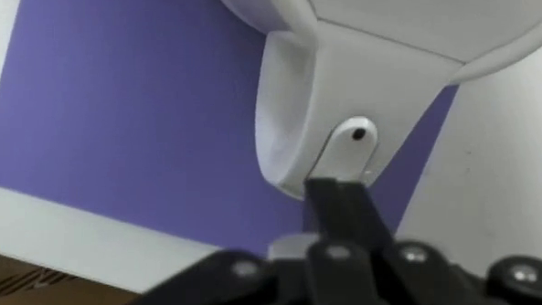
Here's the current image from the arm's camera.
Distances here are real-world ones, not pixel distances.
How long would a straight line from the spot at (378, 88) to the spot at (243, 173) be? 19.5 centimetres
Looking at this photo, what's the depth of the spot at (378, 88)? 22.2 centimetres
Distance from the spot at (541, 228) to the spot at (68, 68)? 31.6 centimetres
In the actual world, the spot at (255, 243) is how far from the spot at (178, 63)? 12.2 centimetres
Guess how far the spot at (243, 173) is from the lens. 40.7 centimetres
